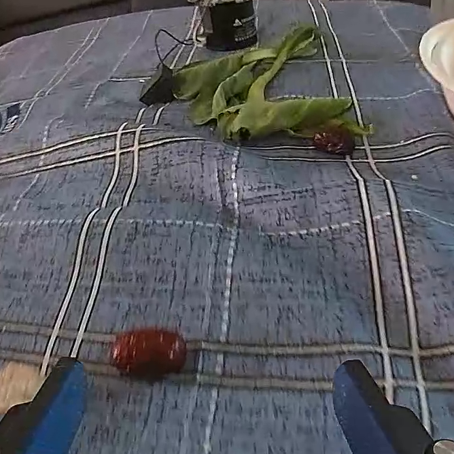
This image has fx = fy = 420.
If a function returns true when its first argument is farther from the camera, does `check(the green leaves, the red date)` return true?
yes
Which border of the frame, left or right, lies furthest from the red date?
right
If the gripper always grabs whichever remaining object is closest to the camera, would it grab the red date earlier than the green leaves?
yes
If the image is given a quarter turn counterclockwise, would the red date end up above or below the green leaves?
below
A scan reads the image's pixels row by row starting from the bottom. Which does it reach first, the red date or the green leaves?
the red date
